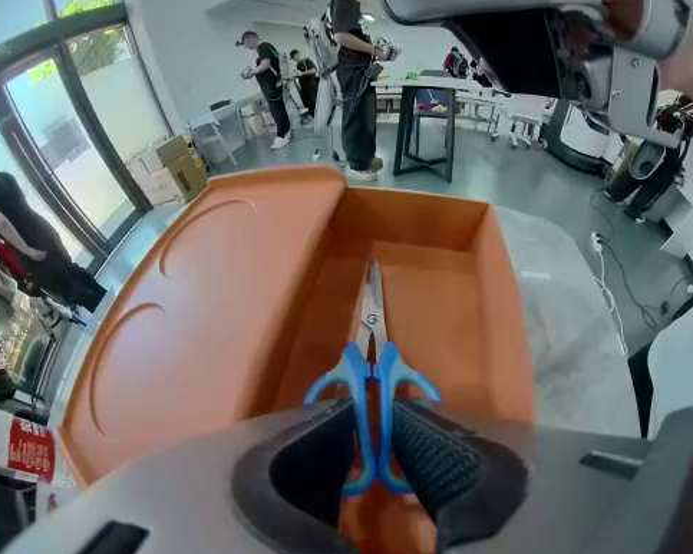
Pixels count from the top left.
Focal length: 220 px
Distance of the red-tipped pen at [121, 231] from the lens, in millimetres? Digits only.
no red-tipped pen in this image
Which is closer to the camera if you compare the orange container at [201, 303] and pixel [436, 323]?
orange container at [201, 303]
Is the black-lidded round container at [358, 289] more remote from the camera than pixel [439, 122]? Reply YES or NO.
not in view
